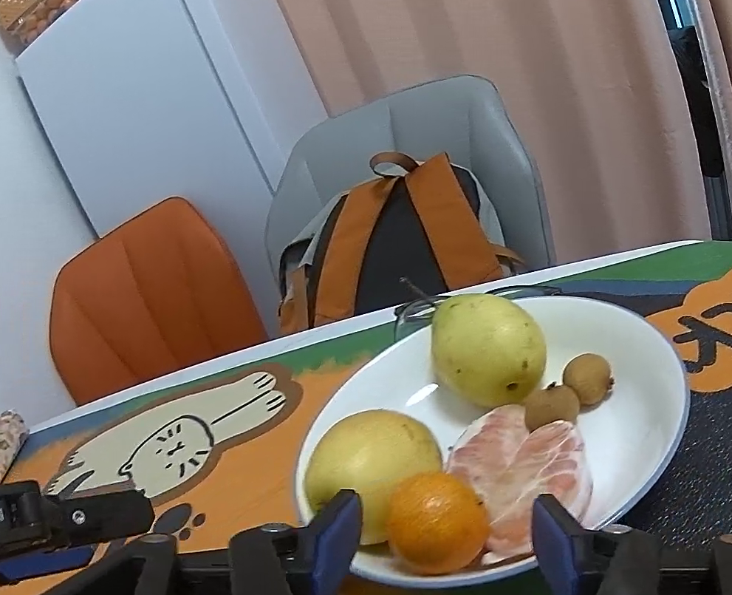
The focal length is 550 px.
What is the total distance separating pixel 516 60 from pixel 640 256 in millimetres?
1113

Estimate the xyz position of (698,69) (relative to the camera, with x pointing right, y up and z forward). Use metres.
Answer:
(0.910, 0.694, 1.272)

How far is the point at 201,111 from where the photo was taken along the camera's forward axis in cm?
108.5

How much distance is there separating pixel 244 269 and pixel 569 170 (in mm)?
896

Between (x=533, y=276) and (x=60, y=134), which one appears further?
(x=60, y=134)

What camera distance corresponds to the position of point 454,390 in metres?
0.307

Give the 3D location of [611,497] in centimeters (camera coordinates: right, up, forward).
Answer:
(9.9, -8.0, 19.7)

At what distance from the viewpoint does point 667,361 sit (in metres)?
0.237

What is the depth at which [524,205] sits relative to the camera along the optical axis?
2.289 ft

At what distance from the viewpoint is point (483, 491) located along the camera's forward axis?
22.8cm

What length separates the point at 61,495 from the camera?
0.484m

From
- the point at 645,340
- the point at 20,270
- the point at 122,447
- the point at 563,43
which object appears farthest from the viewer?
the point at 563,43

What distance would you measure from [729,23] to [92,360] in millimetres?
1748

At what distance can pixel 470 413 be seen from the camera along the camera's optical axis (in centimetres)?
31.3

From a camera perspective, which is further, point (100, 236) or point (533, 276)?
point (100, 236)

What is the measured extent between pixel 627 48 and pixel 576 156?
1.124 ft

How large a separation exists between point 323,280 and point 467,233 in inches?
8.34

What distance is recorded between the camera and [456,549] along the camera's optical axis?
187 millimetres

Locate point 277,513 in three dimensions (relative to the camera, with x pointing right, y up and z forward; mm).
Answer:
(-58, -132, 323)

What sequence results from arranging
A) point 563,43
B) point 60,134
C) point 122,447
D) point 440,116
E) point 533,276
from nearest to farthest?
point 533,276
point 122,447
point 440,116
point 60,134
point 563,43

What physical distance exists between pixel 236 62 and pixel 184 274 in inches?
17.66

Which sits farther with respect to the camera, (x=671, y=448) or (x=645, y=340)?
(x=645, y=340)

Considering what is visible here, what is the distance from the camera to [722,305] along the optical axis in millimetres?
308
